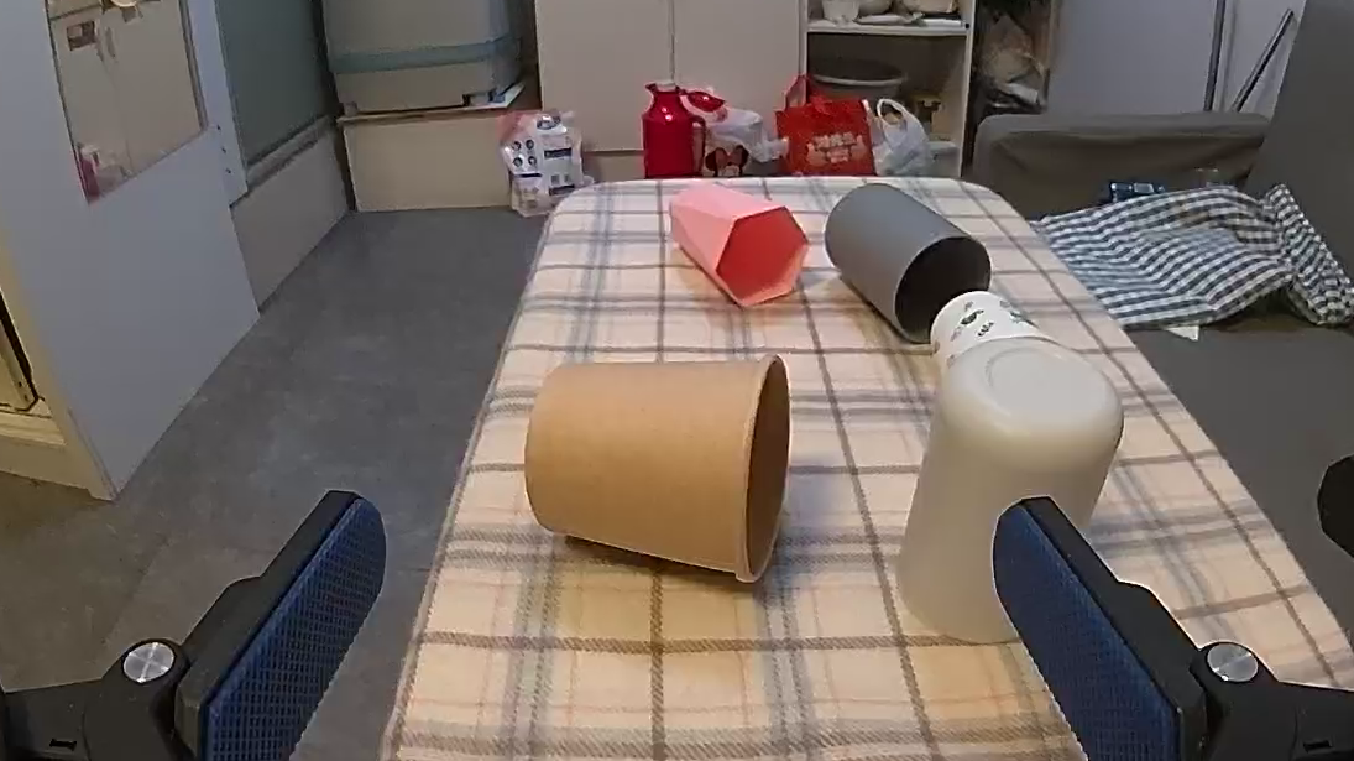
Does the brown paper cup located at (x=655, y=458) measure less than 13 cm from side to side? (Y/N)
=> Y
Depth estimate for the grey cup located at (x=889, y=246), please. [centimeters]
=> 44.0
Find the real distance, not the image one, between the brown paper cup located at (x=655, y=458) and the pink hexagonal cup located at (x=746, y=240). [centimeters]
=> 23.4
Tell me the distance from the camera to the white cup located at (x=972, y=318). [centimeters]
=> 36.5
